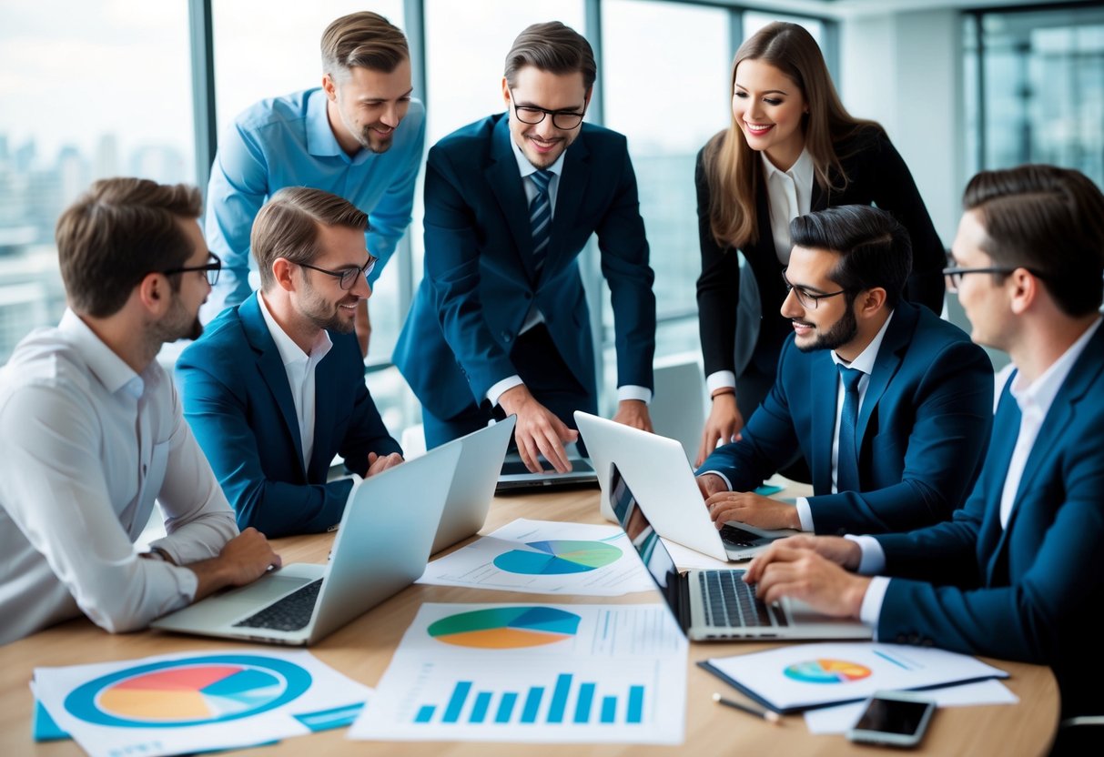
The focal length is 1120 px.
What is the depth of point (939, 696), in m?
1.433
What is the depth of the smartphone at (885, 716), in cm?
135.9
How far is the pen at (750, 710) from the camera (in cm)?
141.0
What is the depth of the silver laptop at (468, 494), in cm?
220.3
